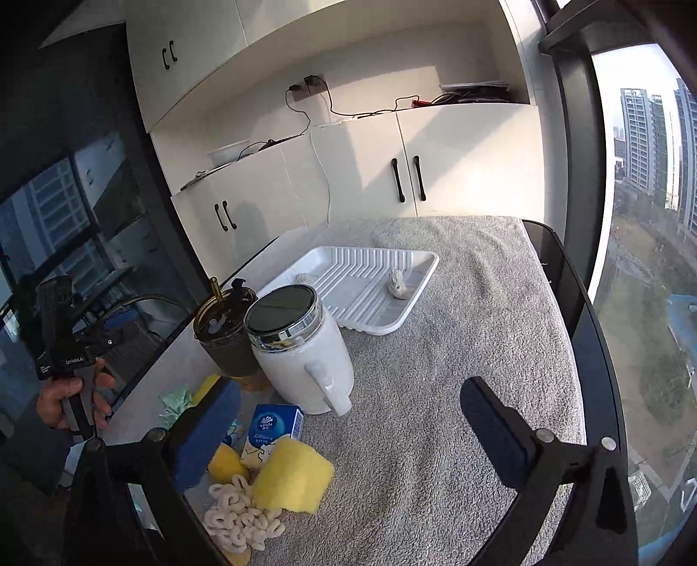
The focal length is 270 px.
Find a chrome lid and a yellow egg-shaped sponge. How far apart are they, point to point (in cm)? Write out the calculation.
Chrome lid: at (282, 321), depth: about 21.9 cm
Yellow egg-shaped sponge: at (226, 463), depth: about 20.3 cm
Difference in the image plane: about 15.2 cm
Depth difference = 21.9 - 20.3 = 1.6 cm
Distance = sqrt(difference in the image plane^2 + depth difference^2) = sqrt(15.2^2 + 1.6^2) = 15.3 cm
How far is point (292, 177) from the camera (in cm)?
79.5
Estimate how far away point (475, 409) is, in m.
0.088
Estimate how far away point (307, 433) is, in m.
0.254
